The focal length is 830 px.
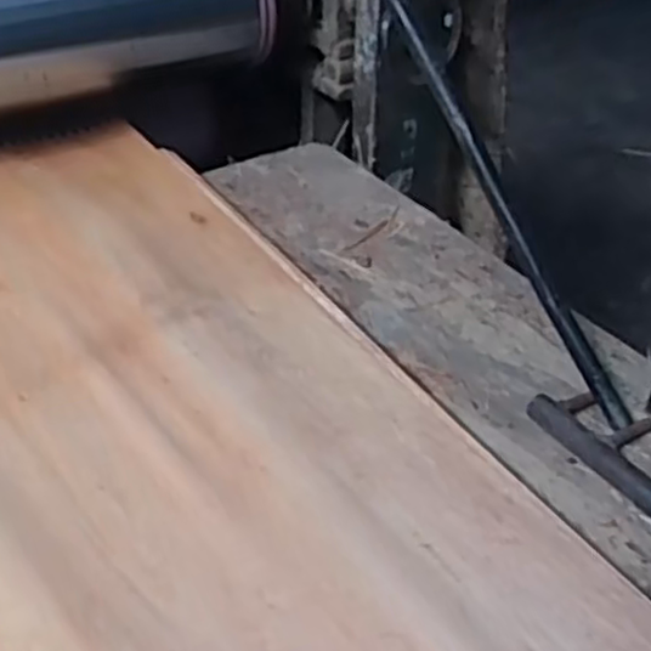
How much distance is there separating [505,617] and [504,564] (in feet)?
0.19

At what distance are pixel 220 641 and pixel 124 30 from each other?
938 millimetres

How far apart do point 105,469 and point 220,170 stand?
0.69 meters

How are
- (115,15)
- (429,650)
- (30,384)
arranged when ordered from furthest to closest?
(115,15) > (30,384) > (429,650)

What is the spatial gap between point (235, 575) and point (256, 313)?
0.38 meters

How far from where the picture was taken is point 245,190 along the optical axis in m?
1.39

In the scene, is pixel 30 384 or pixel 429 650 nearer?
pixel 429 650

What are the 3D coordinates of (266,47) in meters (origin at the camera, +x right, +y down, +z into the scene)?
(-0.095, -0.450, 1.474)

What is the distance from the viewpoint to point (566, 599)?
72.6 centimetres

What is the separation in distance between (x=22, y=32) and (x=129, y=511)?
75.2 cm

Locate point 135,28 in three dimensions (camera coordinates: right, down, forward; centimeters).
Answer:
(-27.5, -42.3, 130.6)

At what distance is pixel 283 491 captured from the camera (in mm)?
851

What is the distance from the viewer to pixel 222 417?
0.93 meters

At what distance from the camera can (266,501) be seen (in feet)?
2.75

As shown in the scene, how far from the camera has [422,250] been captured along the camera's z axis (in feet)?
4.22

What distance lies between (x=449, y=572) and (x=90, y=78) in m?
0.94

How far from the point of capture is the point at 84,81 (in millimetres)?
1316

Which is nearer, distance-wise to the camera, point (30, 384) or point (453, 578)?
point (453, 578)

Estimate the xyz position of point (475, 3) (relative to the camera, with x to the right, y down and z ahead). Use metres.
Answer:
(0.249, -0.518, 1.458)

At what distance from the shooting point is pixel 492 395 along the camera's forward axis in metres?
1.03

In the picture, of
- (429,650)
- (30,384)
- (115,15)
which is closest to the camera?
(429,650)

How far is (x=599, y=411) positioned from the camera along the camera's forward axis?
98.5cm
